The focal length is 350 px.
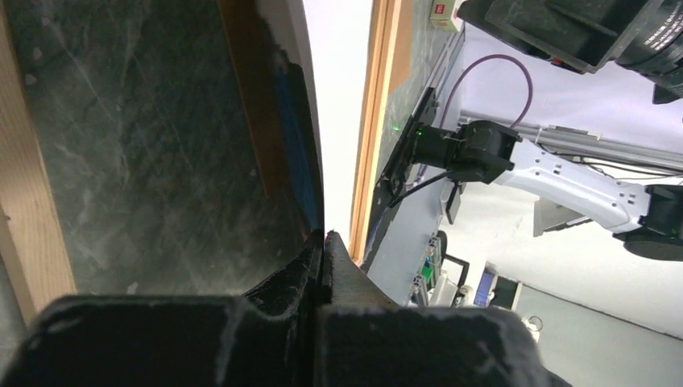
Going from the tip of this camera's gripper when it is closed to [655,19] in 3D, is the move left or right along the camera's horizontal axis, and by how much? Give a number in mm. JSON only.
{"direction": "right", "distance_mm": 221}

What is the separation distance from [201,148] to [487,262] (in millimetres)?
2465

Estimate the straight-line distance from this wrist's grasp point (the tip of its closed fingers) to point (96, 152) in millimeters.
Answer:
121

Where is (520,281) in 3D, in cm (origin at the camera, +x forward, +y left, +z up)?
(242.0, -126.3, -60.2)

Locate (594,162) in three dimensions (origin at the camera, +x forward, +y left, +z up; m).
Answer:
(0.755, -0.556, 0.073)

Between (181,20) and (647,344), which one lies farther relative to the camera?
(647,344)

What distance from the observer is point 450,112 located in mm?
765

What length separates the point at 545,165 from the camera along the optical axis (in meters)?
0.487

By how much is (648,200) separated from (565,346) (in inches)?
92.92

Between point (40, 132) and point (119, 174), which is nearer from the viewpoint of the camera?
point (40, 132)

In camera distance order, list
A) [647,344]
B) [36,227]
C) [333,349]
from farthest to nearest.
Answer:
[647,344] → [36,227] → [333,349]

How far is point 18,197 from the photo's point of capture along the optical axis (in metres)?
0.128

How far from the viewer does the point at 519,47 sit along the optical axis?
0.317m

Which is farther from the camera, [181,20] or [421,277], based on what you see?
[421,277]

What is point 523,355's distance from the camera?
0.031m

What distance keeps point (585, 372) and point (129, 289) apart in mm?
2877

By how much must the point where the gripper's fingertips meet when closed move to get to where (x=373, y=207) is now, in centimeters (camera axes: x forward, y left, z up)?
(36.6, -5.4, 0.0)

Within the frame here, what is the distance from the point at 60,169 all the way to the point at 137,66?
0.201 feet

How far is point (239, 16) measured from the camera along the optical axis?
0.218 meters

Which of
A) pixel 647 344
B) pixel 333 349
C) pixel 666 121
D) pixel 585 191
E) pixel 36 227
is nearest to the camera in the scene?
pixel 333 349

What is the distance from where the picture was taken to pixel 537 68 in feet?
2.231

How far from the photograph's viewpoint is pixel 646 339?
7.096 feet

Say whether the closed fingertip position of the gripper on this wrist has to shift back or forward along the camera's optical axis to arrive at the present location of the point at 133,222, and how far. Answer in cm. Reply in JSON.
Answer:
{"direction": "forward", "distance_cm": 4.5}

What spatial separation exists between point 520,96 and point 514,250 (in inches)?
59.90

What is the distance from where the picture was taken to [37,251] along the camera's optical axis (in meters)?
0.138

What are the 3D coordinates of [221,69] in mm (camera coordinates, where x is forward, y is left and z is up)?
(217, 75, 79)

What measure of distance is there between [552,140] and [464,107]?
0.213 meters
